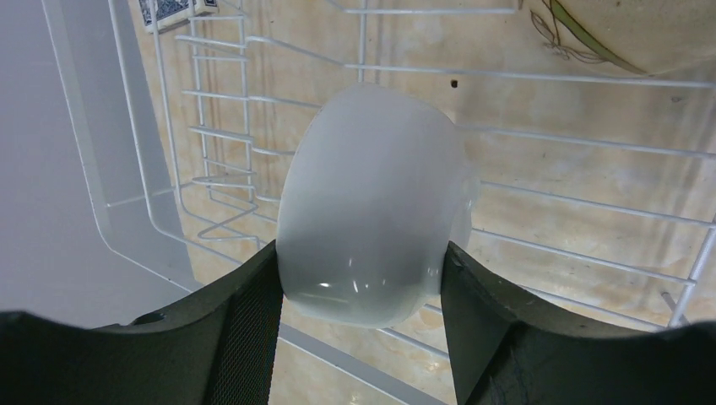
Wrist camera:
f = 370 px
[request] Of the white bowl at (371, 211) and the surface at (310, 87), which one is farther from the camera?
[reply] The surface at (310, 87)
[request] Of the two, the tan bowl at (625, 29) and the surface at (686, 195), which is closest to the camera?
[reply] The tan bowl at (625, 29)
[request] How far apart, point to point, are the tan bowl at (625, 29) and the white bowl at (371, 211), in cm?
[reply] 10.7 cm
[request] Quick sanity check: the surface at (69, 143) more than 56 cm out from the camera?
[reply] No
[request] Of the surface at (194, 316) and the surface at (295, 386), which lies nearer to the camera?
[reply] The surface at (194, 316)
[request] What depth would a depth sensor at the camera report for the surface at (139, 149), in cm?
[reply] 43.5 cm
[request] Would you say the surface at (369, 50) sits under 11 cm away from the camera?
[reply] No
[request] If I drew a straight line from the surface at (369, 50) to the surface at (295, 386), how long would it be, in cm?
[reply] 36.9 cm
